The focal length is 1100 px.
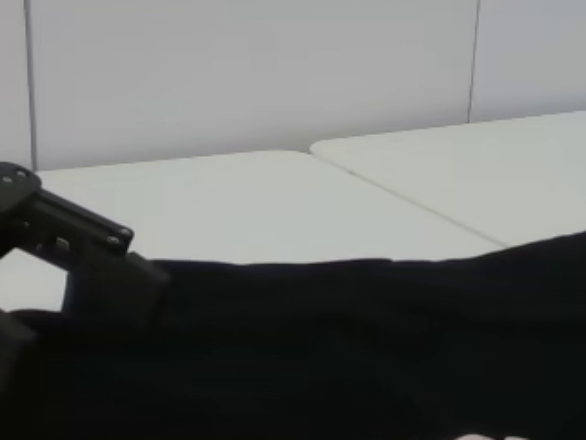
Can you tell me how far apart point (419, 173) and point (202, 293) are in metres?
0.307

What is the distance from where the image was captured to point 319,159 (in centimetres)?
85.5

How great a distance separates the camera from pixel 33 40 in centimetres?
78.2

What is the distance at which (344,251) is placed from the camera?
25.59 inches

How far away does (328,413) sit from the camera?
44.7cm

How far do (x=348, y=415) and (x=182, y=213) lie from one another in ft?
0.960

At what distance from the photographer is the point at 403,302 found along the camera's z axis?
1.818 feet

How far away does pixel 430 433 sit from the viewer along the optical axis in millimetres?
436

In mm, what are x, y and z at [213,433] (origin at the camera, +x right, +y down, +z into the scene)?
(-30, 82, 428)

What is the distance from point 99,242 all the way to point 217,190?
315 millimetres

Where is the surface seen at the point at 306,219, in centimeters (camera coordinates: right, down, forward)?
(0.9, -0.1, 70.6)

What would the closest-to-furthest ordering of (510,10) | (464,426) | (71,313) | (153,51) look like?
(464,426)
(71,313)
(153,51)
(510,10)

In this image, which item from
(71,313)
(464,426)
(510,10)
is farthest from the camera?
(510,10)

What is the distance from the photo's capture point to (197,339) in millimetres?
504

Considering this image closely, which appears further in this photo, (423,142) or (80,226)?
(423,142)

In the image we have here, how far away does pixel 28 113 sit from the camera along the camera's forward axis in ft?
2.616

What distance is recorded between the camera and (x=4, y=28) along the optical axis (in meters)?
0.770

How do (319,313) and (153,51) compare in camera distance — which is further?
(153,51)

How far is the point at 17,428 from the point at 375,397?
14.4 cm

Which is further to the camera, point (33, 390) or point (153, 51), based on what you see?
point (153, 51)

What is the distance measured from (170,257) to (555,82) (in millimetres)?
525

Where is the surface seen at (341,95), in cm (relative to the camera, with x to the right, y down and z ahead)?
(4.0, -10.4, 91.8)

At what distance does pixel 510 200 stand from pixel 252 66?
0.240 meters
